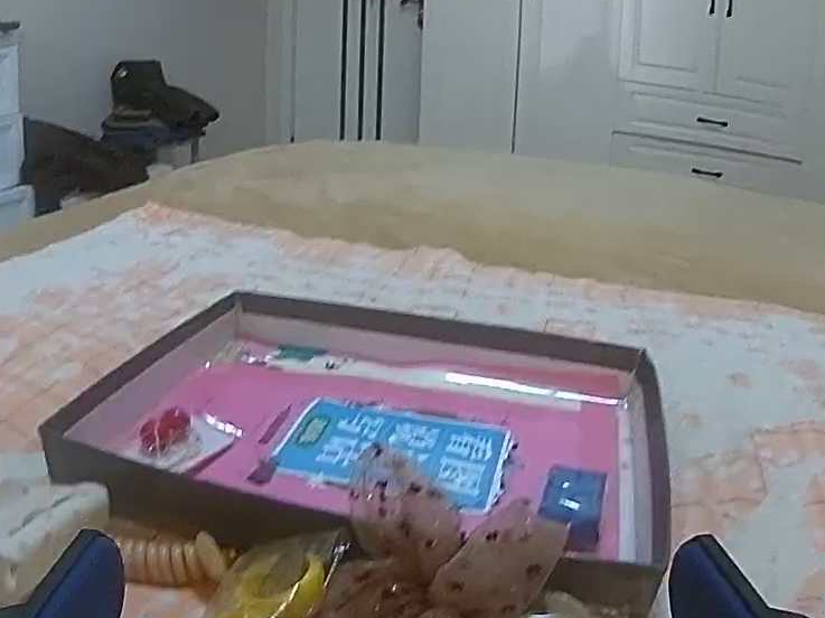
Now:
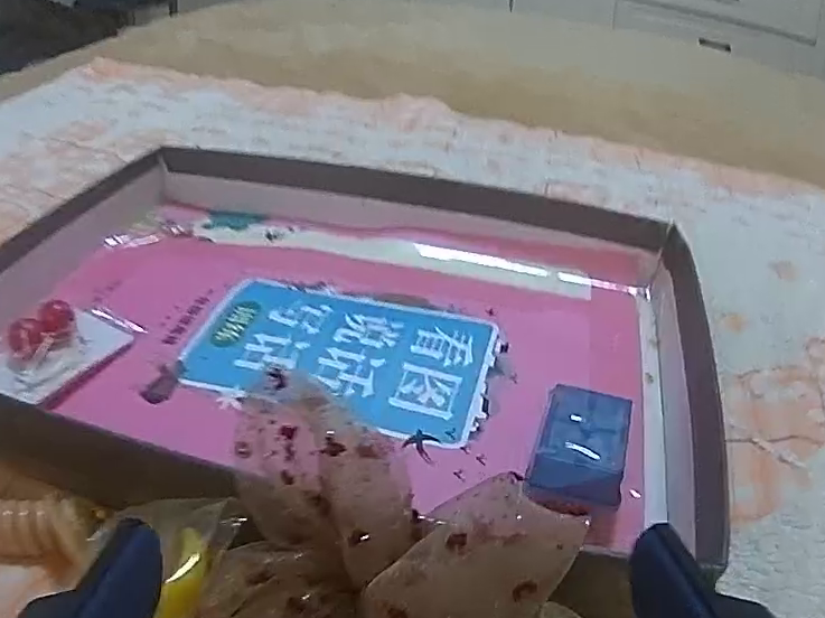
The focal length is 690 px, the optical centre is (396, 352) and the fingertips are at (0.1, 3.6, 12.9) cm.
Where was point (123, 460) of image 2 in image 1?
[250, 513]
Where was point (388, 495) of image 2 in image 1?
[447, 522]
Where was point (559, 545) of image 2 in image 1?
[553, 540]
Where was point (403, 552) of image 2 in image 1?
[458, 550]
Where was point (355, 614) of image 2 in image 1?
[425, 599]
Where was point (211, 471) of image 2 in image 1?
[321, 515]
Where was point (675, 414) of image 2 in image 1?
[641, 487]
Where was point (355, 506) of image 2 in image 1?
[426, 527]
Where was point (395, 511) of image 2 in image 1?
[451, 531]
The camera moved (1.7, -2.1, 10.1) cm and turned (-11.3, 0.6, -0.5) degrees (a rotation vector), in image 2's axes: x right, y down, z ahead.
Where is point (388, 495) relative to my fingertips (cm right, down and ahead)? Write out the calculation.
Match in image 1: (447, 522)
Lens distortion: small
Corrected for the turn = (447, 522) rotated by (11.3, -0.6, 0.5) degrees = (438, 383)
Disparity in y = 383 - 495 = -112 px
Pixels from centre = 383 - 352 = 31 px
Depth = (focal length · move down - pixels from centre · move ahead) / disparity = (690 · (-2.1) - 31 · 10.1) / (-112) = (-1449 - 313.1) / (-112) = -1762.1 / (-112) = 15.7 cm
Right of the camera = (x - centre x) · depth / focal length = (388 - 396) · 15.7 / 690 = -0.2 cm
Down from the camera = (y - centre y) · depth / focal length = (495 - 352) · 15.7 / 690 = 3.3 cm
Offset = (right, down, depth) - fingertips = (-0.2, 3.3, 15.7) - (0.1, 3.6, 12.9) = (-0.3, -0.3, 2.8) cm
Between the fingers? no
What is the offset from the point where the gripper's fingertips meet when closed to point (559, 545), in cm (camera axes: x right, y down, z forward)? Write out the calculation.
Match in image 1: (553, 540)
Lens distortion: small
Corrected for the turn = (553, 540) rotated by (11.3, -0.6, 0.5) degrees = (539, 401)
Disparity in y = 401 - 545 = -144 px
Pixels from centre = 401 - 352 = 49 px
Depth = (focal length · move down - pixels from centre · move ahead) / disparity = (690 · (-2.1) - 49 · 10.1) / (-144) = (-1449 - 494.9) / (-144) = -1943.9 / (-144) = 13.5 cm
Right of the camera ≈ 3.3 cm
Down from the camera ≈ 4.0 cm
Offset = (right, down, depth) - fingertips = (3.3, 4.0, 13.5) - (0.1, 3.6, 12.9) = (3.2, 0.4, 0.6) cm
Between the fingers? maybe
